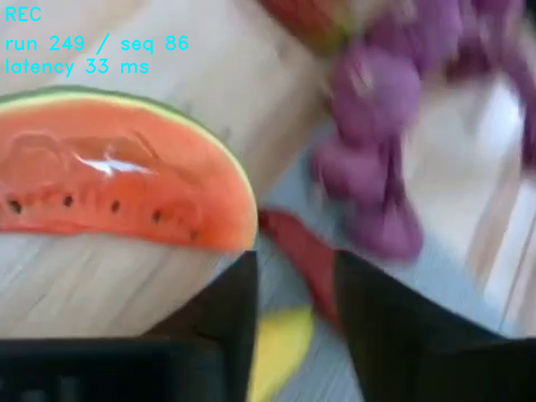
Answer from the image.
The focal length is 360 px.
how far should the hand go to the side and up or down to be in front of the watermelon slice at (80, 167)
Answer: left 87 millimetres / up 18 millimetres
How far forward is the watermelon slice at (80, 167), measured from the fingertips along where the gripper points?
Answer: approx. 51 millimetres
